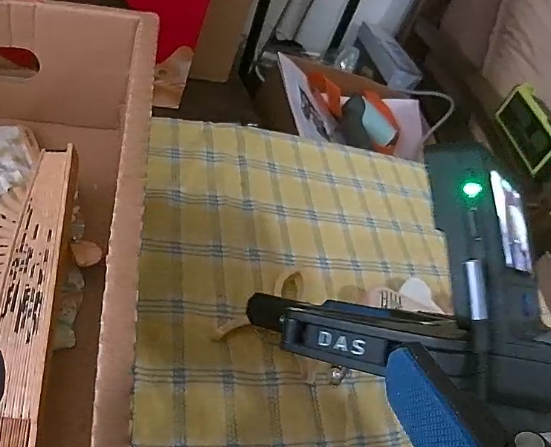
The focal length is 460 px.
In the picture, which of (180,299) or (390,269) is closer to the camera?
(180,299)

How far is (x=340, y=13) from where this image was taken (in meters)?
1.097

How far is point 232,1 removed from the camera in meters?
0.657

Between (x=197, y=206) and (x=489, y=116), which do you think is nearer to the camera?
(x=197, y=206)

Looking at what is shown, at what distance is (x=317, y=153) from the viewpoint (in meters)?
0.440

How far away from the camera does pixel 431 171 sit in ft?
0.632

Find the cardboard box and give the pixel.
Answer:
(117, 299)

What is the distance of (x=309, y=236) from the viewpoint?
1.202ft

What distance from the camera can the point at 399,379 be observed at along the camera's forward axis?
0.354 ft

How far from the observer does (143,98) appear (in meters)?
0.221

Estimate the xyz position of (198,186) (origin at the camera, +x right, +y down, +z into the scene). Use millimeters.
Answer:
(-59, -29, 354)

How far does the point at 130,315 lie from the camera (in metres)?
0.148

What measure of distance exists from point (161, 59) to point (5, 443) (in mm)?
568

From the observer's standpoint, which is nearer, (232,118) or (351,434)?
(351,434)

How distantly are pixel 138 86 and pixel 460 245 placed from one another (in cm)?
17.5

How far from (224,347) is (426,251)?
0.225 meters

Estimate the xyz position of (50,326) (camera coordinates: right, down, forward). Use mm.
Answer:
(-110, 52, 205)

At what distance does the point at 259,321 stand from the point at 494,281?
138mm
